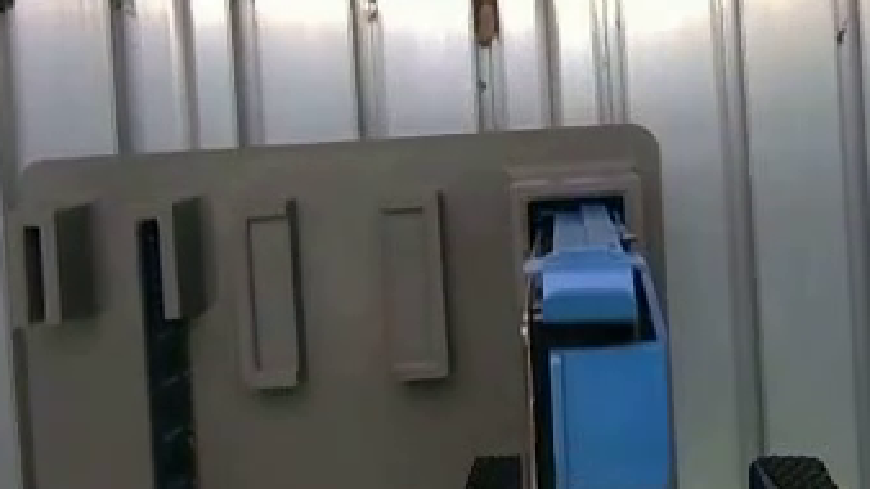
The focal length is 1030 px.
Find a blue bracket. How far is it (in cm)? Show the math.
Location: (598, 317)
Opposite edges: (543, 355), (666, 345)
Apparent size = sqrt((666 - 543)**2 + (355 - 345)**2) = 123 px
Real size ~ 2.2 cm
Distance from the camera = focal length * real size / apparent size = 1030 * 2.2 / 123 = 18.4 cm
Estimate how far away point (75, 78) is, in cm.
33.7
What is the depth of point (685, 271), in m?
0.34
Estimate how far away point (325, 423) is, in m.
0.33
